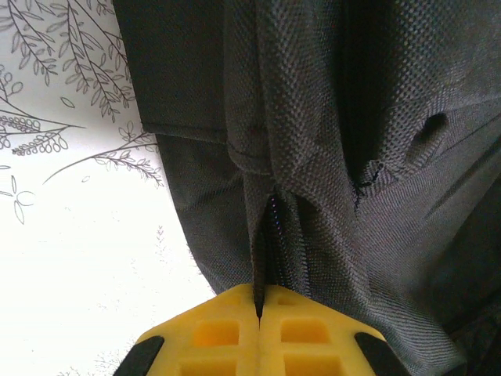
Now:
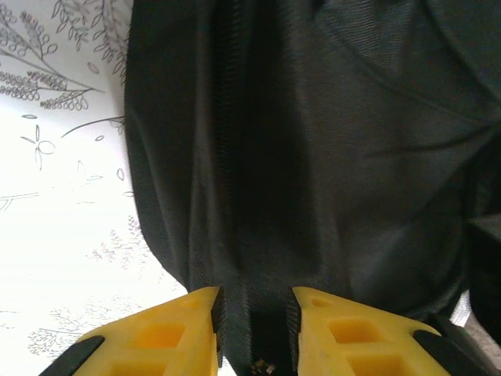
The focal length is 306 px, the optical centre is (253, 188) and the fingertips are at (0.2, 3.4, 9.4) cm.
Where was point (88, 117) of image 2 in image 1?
[69, 157]
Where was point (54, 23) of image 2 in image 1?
[15, 59]
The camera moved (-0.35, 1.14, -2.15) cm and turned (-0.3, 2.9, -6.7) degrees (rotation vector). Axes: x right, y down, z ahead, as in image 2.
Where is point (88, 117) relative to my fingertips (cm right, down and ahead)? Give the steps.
In image 1: (69, 157)
Lens distortion: small
With the camera's turn undone = (69, 157) rotated by (0.3, -2.9, 6.7) degrees = (52, 131)
Disparity in x = 52 − 88 = -36 px
Pixels from centre = 52 − 253 = -201 px
Depth = (focal length × move right − pixels from centre × move ahead) ÷ disparity = (306 × (-0.35) − (-201) × (-2.15)) ÷ (-36) = (-107.1 − 432.15) ÷ (-36) = -539.25 ÷ (-36) = 15.0 cm
Right of the camera = (x − centre x) × depth ÷ focal length = (88 − 253) × 15.0 ÷ 306 = -8.1 cm
Down from the camera = (y − centre y) × depth ÷ focal length = (117 − 188) × 15.0 ÷ 306 = -3.5 cm
From the fingertips = (right, down, depth) − fingertips = (-8.1, -3.5, 15.0) − (0.2, 3.4, 9.4) = (-8.3, -6.9, 5.6) cm
If I closed now, would that point be between the fingertips? no
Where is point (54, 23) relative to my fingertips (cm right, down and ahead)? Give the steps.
In image 1: (15, 59)
Lens distortion: small
With the camera's turn undone = (15, 59) rotated by (0.3, -2.9, 6.7) degrees = (6, 23)
Disparity in x = 6 − 54 = -48 px
Pixels from centre = 6 − 253 = -247 px
Depth = (focal length × move right − pixels from centre × move ahead) ÷ disparity = (306 × (-0.35) − (-247) × (-2.15)) ÷ (-48) = (-107.1 − 531.05) ÷ (-48) = -638.15 ÷ (-48) = 13.3 cm
Right of the camera ≈ -8.8 cm
Down from the camera ≈ -7.2 cm
From the fingertips = (right, down, depth) − fingertips = (-8.8, -7.2, 13.3) − (0.2, 3.4, 9.4) = (-9.0, -10.6, 3.9) cm
If I closed now, would that point be between the fingertips? no
